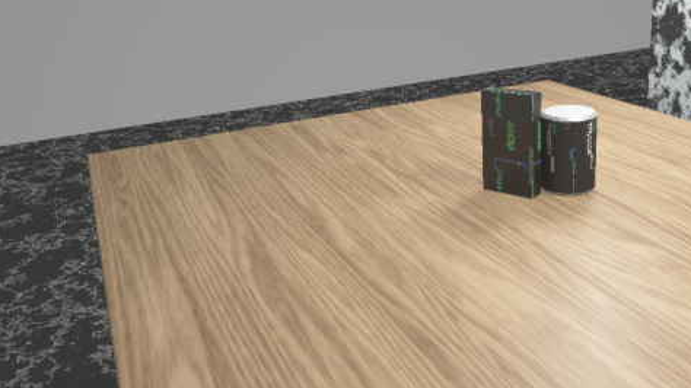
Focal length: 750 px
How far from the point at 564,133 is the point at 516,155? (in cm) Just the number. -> 6.9
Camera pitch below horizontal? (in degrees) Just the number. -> 20
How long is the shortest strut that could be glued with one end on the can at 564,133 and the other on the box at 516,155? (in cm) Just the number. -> 0.9
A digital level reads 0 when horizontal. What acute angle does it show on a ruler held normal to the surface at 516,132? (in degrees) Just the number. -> 0
